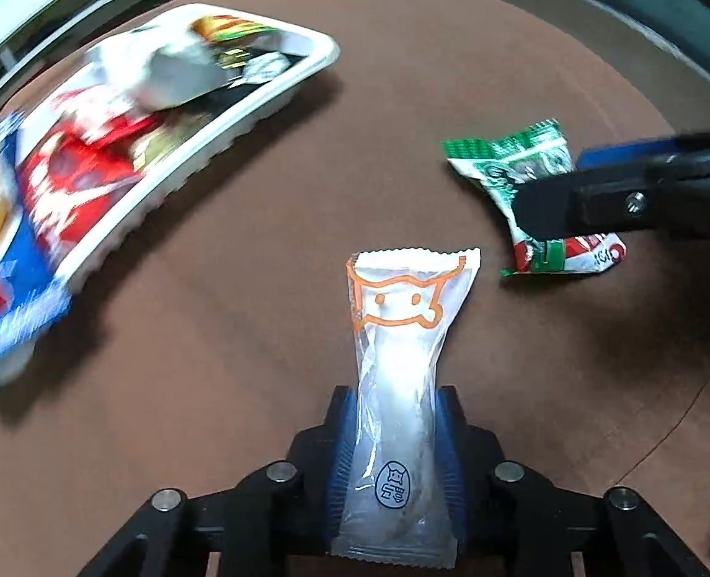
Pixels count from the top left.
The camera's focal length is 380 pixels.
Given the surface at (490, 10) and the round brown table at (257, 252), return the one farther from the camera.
the surface at (490, 10)
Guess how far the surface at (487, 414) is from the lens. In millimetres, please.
140 mm
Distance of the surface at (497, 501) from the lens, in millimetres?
68 mm
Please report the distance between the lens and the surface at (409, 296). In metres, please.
0.132 m
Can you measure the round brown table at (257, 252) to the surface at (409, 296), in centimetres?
8.3 cm
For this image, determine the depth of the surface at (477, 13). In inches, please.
10.2 in
